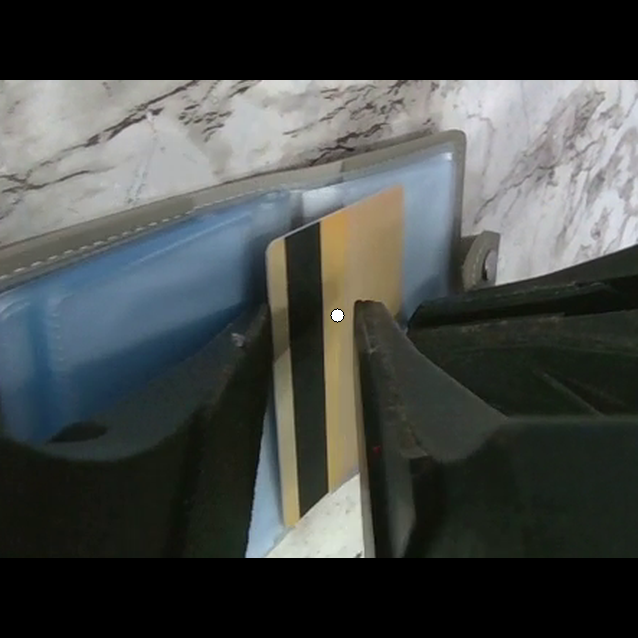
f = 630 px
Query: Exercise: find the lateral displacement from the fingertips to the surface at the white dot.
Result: 0.006 meters right.
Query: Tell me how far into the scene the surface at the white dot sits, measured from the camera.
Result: 0.163 meters.
